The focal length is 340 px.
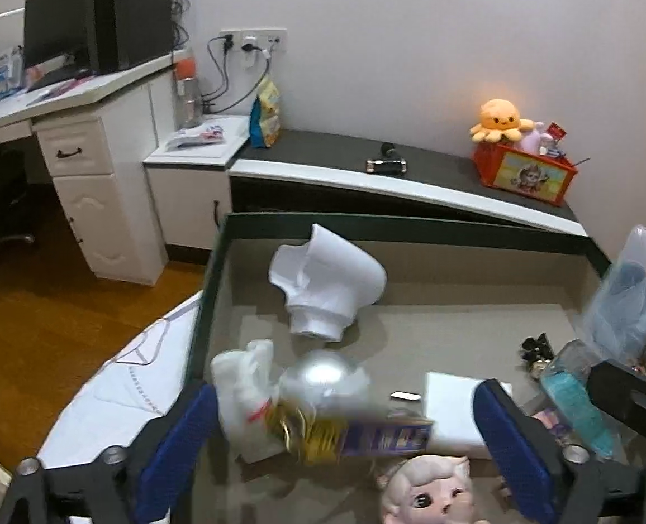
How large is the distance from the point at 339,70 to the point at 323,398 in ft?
3.886

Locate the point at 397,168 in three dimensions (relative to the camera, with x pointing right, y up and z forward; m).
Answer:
(0.221, 0.284, 0.994)

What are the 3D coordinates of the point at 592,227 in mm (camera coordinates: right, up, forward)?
(1261, 189, 1254)

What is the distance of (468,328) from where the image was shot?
0.212 meters

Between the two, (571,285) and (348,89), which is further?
(348,89)

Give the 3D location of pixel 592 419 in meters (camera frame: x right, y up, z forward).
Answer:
(0.137, -0.078, 0.121)

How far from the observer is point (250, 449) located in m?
0.127

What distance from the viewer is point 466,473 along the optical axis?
0.387 feet

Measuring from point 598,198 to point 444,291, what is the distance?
1502 mm

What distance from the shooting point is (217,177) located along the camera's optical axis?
984mm

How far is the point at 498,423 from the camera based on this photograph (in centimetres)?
8.1

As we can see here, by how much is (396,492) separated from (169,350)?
0.150 meters

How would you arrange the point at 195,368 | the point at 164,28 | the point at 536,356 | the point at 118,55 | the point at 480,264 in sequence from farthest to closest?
the point at 164,28
the point at 118,55
the point at 480,264
the point at 536,356
the point at 195,368

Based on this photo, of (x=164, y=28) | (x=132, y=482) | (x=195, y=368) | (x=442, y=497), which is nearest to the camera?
(x=132, y=482)

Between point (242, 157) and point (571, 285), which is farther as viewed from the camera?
point (242, 157)

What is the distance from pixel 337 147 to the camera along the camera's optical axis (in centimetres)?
112.9

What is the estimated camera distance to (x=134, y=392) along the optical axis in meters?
0.166

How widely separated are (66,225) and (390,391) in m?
1.831

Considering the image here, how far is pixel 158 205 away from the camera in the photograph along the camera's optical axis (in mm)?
1083

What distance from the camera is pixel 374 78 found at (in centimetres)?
106.7

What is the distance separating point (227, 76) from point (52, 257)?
1.101 meters

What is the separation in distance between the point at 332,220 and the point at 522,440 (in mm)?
158

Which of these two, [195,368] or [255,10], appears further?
[255,10]
